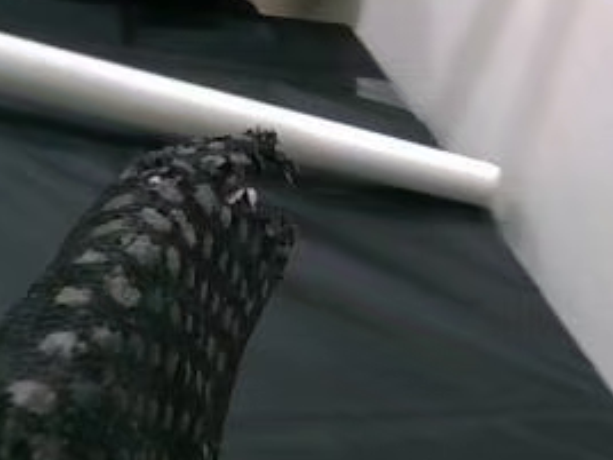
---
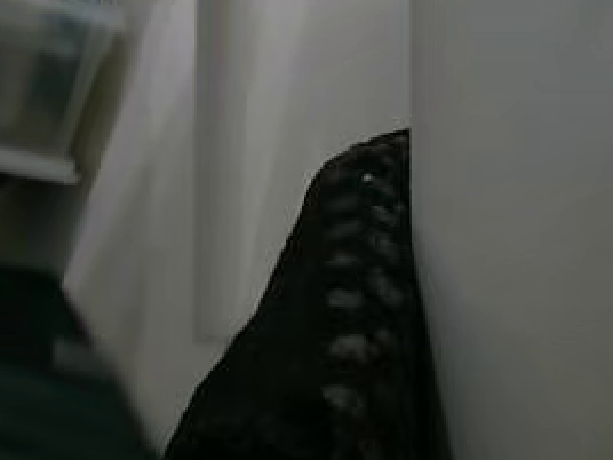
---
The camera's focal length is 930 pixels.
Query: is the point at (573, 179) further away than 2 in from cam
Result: yes
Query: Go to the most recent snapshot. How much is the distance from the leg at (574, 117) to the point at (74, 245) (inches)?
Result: 32.5
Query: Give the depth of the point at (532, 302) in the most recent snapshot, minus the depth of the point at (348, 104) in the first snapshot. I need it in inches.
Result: -26.8
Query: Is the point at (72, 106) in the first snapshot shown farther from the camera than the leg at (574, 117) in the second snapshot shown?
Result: yes
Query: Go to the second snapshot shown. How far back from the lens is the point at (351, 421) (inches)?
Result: 2.4
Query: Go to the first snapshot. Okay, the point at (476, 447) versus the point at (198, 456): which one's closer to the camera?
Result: point at (198, 456)
